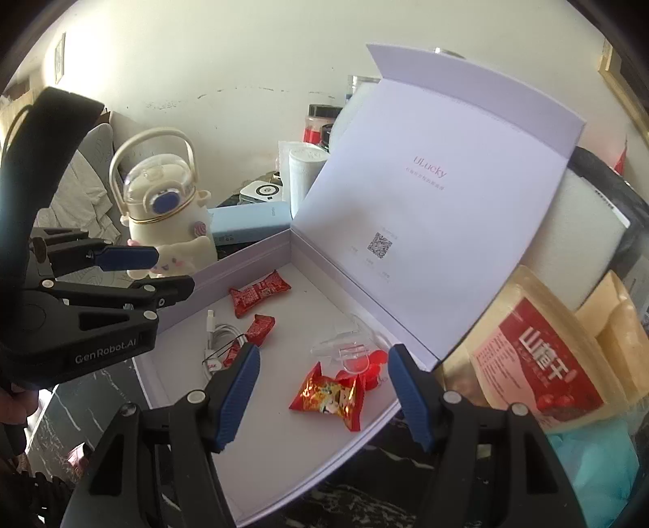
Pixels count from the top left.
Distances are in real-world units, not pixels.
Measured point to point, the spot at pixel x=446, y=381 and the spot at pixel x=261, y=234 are 28.8 centimetres apart.
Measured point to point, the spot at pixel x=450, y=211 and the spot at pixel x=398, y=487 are 24.6 centimetres apart.
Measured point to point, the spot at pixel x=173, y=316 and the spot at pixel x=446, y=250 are 27.5 centimetres apart.
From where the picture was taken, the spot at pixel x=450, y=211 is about 18.1 centimetres away.
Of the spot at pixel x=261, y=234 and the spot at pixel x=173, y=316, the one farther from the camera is the spot at pixel x=261, y=234.
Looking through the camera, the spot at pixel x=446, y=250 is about 18.5 centimetres away.
